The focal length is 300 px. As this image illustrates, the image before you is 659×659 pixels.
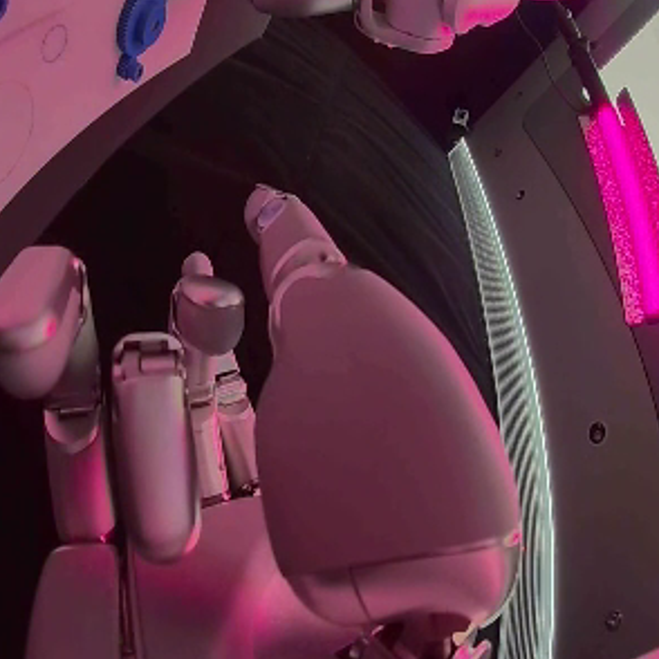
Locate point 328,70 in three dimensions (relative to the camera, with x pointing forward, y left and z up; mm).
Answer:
(1571, -32, 1241)

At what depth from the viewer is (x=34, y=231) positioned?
196 mm

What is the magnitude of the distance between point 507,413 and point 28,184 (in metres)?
1.669

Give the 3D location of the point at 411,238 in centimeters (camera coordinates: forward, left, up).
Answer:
(131.6, -37.0, 32.0)

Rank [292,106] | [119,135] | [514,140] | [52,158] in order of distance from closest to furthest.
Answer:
1. [52,158]
2. [119,135]
3. [292,106]
4. [514,140]

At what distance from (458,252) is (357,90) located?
41.22 inches

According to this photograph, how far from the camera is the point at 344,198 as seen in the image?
3.468 ft

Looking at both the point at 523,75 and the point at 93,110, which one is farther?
the point at 523,75

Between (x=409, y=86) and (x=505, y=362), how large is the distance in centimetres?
215.0

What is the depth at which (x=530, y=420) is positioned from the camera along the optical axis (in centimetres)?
122.6

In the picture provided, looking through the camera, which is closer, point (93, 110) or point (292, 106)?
point (93, 110)

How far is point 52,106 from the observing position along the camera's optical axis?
13.9cm

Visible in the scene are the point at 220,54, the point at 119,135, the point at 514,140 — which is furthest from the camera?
the point at 514,140

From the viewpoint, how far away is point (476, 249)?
6.332ft

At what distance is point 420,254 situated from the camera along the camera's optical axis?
1.324 m

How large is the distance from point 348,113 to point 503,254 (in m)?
1.150

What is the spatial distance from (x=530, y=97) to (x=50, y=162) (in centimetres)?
299.9

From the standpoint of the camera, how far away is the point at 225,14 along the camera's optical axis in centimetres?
35.9

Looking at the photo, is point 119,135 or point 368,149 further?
point 368,149

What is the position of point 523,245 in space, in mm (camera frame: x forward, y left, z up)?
(1625, -1181, 388)

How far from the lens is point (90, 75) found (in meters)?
0.164

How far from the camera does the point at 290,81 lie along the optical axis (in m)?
1.173

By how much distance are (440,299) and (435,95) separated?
205.4 cm
